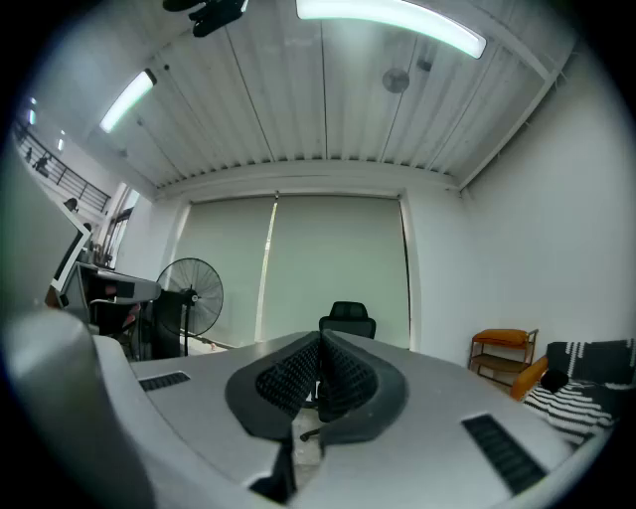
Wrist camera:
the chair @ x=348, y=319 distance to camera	1.40 meters.
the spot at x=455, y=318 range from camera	1.35 meters.
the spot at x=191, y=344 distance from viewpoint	1.51 meters.
